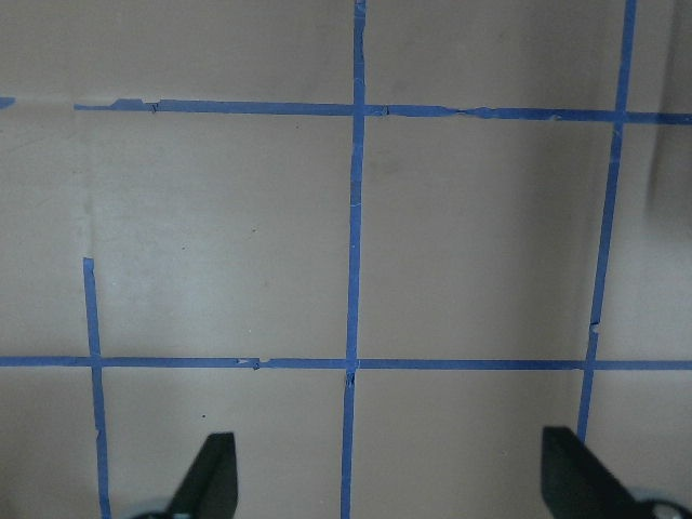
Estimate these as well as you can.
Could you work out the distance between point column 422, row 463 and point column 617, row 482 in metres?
0.432 meters
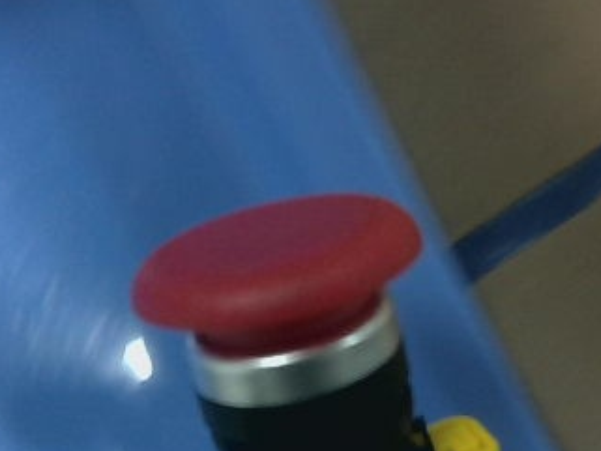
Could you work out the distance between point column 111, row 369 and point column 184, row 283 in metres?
0.093 meters
